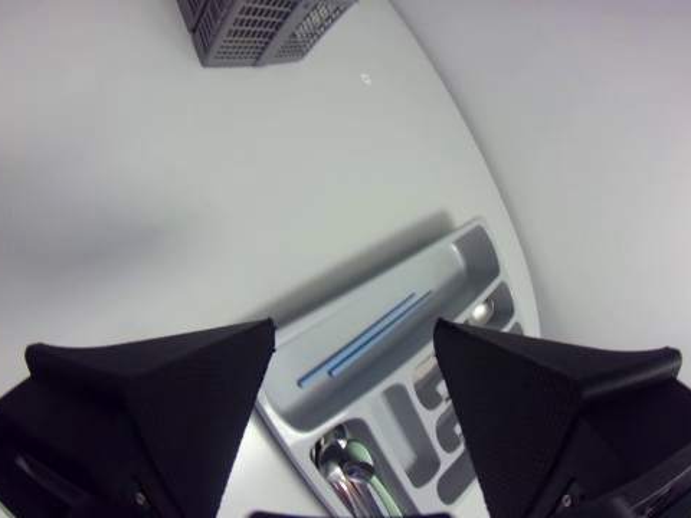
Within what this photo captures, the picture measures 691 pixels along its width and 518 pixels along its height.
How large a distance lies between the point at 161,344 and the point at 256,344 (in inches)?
1.44

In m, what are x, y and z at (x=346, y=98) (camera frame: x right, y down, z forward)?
(0.000, -0.214, 0.400)

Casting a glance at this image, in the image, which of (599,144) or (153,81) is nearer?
(153,81)

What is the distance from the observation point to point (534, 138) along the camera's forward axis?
532 mm

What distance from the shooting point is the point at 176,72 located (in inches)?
10.27

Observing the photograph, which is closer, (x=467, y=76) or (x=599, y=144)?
(x=599, y=144)

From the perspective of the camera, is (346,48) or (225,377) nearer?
(225,377)

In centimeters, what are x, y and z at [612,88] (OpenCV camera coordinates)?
(47.6, -29.9, 37.6)

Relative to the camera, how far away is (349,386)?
282 millimetres

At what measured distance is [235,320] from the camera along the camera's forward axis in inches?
9.89

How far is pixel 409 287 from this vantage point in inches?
14.89

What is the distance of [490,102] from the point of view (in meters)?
0.57

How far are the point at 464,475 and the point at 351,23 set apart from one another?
2.316 feet

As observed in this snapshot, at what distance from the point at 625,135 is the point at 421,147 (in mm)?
396

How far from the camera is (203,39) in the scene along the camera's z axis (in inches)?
10.20

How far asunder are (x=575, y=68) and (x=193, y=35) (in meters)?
0.62

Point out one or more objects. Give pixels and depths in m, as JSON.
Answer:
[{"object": "organizer", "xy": [472, 259], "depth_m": 0.440}, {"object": "spoon", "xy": [340, 464], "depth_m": 0.252}]

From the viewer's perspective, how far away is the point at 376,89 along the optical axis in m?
0.45
